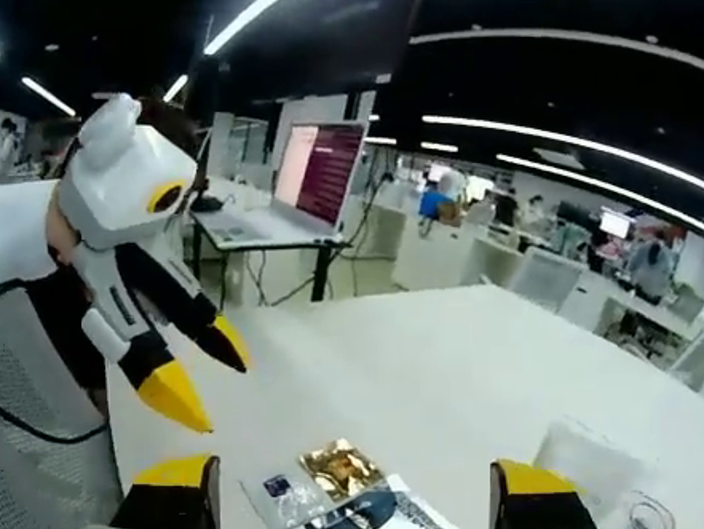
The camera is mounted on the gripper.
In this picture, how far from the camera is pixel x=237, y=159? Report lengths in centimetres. Pixel x=237, y=159 sits about 467.1 centimetres away.
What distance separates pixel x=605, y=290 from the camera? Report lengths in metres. Its depth is about 1.942 metres.
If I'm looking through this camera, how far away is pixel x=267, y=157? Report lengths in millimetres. I'd estimate 4743 millimetres.
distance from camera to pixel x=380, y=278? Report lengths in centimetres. Close to 339.5 centimetres.
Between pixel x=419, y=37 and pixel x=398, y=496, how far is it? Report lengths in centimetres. Best guess: 393.1 centimetres.
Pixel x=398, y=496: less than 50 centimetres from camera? yes
